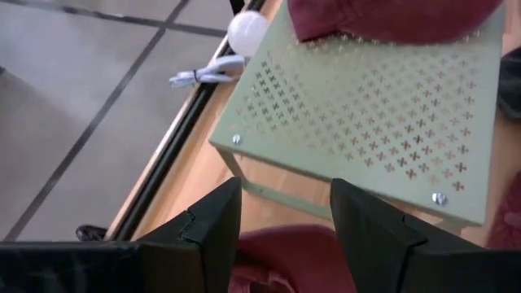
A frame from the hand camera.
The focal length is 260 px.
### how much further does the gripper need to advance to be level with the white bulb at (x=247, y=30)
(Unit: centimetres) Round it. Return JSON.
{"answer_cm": 27}

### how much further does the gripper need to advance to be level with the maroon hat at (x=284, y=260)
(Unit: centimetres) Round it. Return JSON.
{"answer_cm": 15}

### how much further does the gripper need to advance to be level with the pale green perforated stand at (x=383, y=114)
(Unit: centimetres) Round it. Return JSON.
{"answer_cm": 13}

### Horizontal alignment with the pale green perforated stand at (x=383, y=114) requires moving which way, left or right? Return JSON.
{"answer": "right"}

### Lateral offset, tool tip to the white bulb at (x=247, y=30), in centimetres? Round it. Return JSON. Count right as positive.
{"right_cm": -3}

